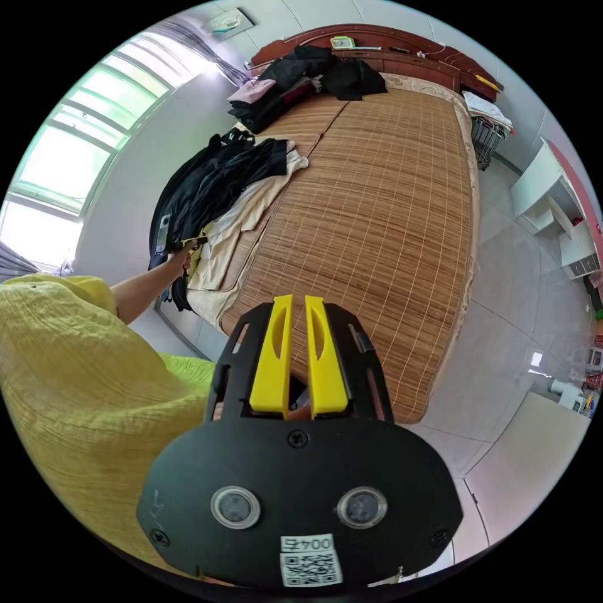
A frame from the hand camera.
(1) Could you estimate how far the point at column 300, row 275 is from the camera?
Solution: 57.1 centimeters.
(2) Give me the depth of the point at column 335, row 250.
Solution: 54.0 centimeters.
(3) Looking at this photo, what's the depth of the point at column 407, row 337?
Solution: 43.8 centimeters.
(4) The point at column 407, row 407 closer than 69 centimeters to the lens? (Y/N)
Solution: Y.
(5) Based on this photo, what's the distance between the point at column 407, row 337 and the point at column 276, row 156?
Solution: 89.6 centimeters.
